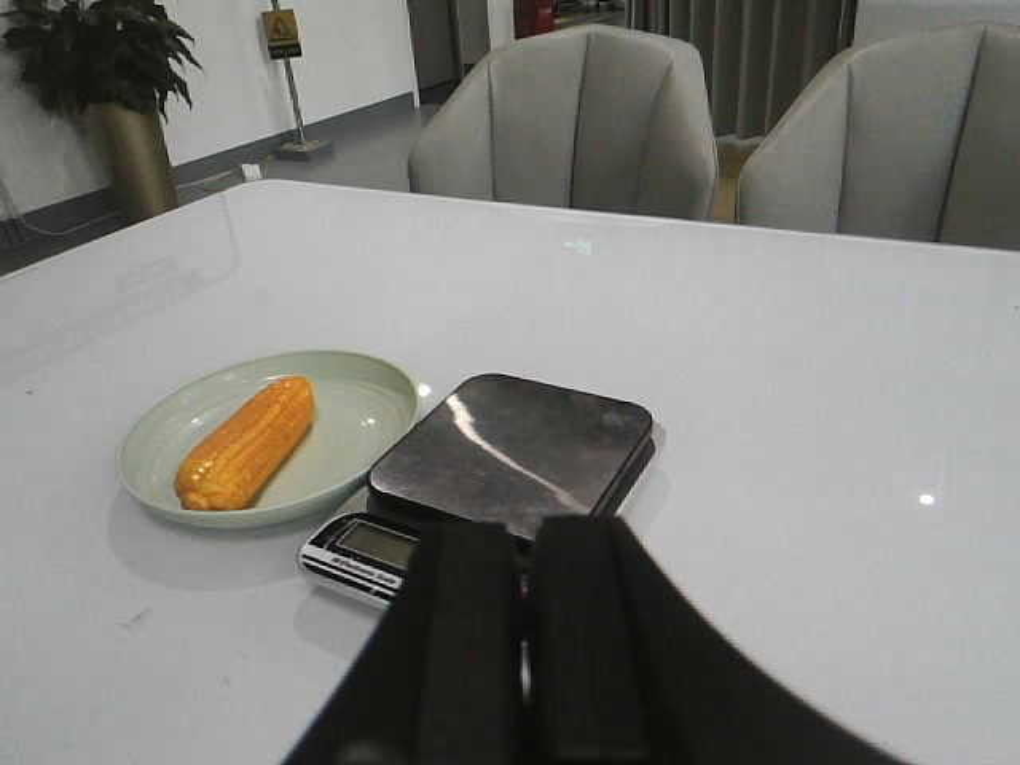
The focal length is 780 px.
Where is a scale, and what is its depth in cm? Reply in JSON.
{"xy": [515, 453], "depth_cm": 46.2}
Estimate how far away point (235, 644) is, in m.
0.402
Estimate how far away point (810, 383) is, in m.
0.579
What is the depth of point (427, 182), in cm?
124.5
